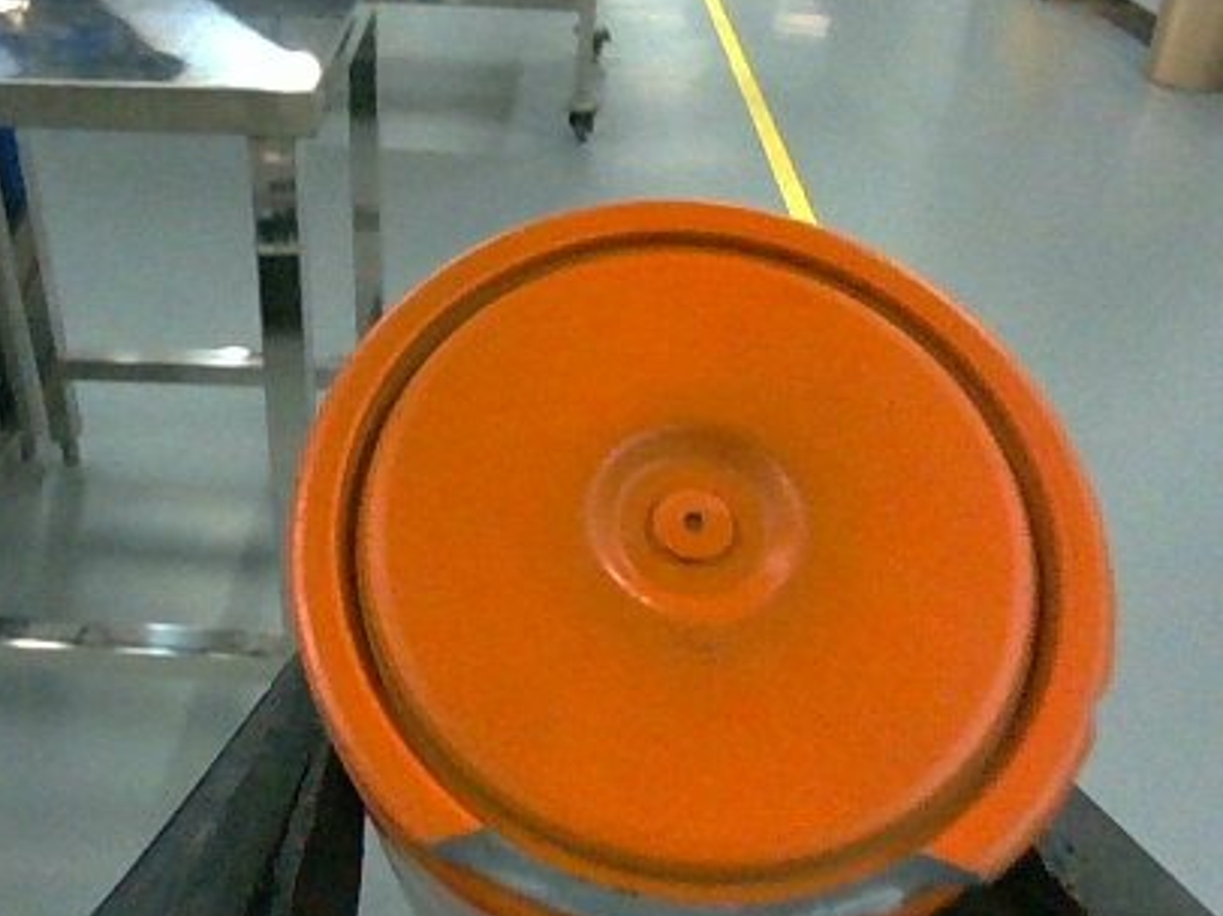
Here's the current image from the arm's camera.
Query: Tell me if the orange cap at column 703, row 561 is wider than 9 cm.
Result: No
Query: what is distance of the orange cap at column 703, row 561 to the camera
Report lengths in centimeters. Roughly is fine.
Result: 7 cm
